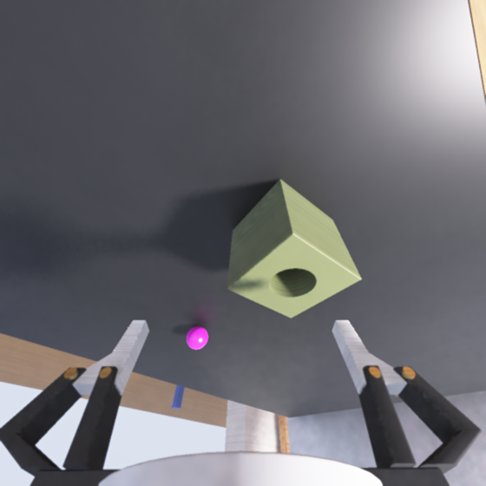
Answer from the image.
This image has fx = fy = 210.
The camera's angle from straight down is 42 deg.
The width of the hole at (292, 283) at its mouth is 3.4 centimetres.
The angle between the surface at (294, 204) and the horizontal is 90 deg.
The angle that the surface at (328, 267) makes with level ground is 0 deg.
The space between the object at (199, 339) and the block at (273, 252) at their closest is 18.7 centimetres.
